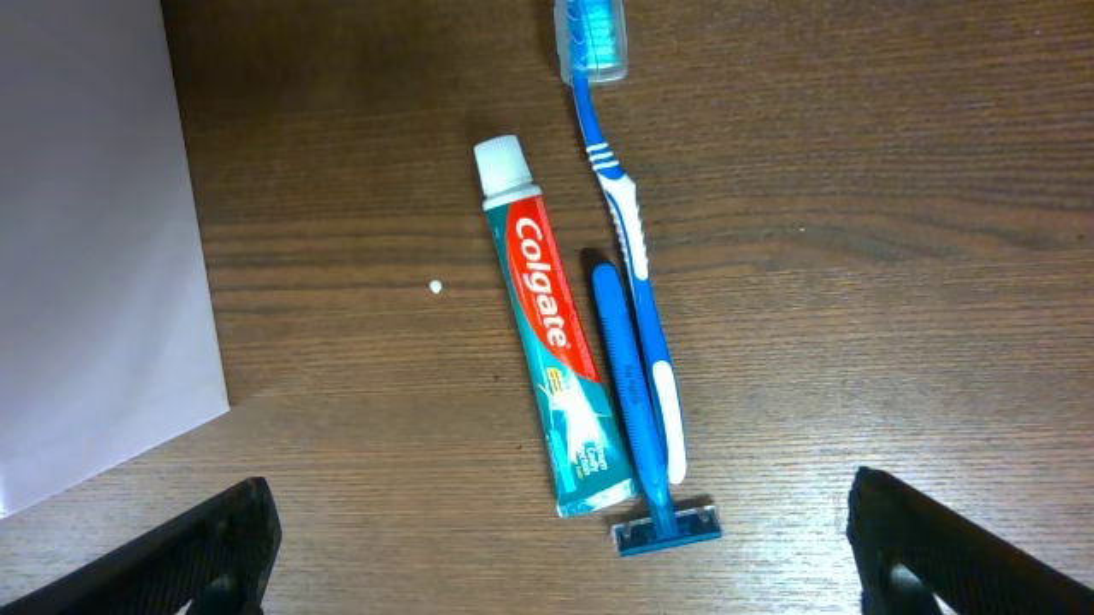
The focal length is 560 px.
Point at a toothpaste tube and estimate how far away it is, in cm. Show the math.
Position in the image: (551, 342)
Opposite edges: (506, 135), (600, 509)
Apparent size = √((600 - 506)² + (509 - 135)²) = 386 px
Real size ≈ 14.3 cm
Distance = focal length × real size / apparent size = 560 × 14.3 / 386 = 20.7 cm
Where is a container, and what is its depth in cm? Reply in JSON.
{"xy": [86, 257], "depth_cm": 16.8}
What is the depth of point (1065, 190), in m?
0.195
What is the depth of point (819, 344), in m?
0.210
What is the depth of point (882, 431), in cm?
21.1
